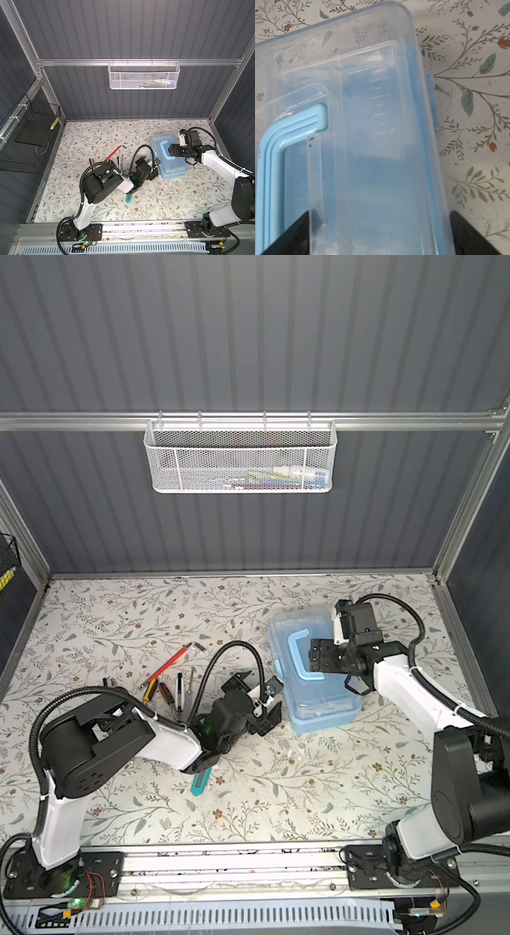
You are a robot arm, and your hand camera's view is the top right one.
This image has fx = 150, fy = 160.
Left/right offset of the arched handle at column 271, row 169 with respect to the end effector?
left 7.3 cm
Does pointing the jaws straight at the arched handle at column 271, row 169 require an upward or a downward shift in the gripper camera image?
up
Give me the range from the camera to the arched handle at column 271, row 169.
10.3 cm
